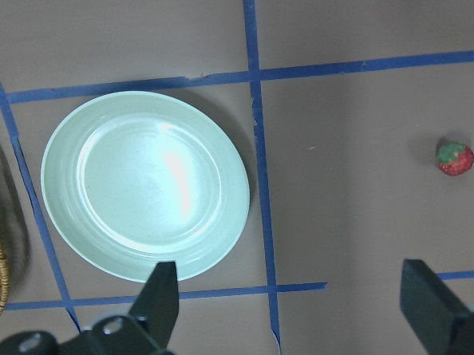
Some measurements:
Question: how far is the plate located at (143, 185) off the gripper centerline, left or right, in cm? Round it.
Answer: 13 cm to the left

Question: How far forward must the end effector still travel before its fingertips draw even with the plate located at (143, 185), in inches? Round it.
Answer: 8 in

